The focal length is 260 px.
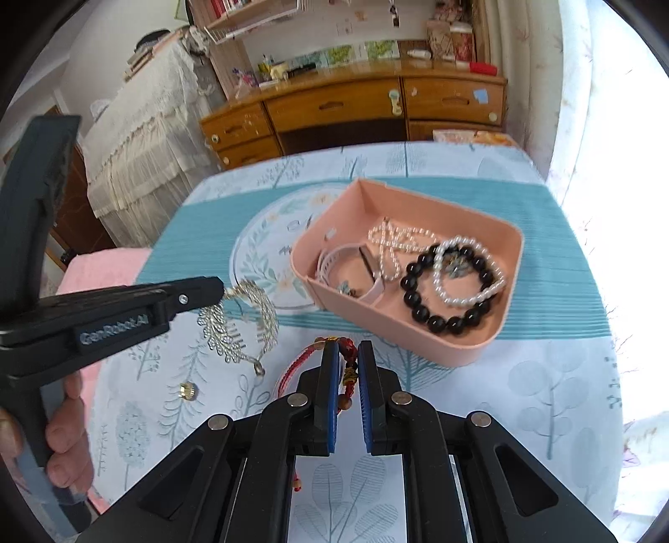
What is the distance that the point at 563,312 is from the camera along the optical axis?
168 mm

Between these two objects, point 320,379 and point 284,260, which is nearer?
point 320,379

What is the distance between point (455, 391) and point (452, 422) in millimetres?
108

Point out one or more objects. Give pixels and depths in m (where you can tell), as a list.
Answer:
- pink tray (460, 351): 0.136 m
- red beaded bracelet (349, 361)
- gold hair comb (241, 322): 0.238 m

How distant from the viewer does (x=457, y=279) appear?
0.210 meters

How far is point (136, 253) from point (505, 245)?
95.9cm

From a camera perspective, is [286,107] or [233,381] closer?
[233,381]

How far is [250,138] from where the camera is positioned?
857 mm

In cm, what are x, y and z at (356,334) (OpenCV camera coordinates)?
(0.9, 3.8, 20.5)

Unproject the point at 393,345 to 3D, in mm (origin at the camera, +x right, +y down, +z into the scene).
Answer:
(37, 45, 192)

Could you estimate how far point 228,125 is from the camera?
0.806m

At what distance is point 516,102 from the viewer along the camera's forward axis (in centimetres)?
53.2

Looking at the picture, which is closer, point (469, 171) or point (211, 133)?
point (469, 171)

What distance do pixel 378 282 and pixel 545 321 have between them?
0.498 feet

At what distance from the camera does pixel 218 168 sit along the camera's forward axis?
3.437 feet

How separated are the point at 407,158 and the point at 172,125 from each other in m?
1.130

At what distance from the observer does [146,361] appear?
23.5cm

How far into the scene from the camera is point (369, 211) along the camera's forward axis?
0.883 feet
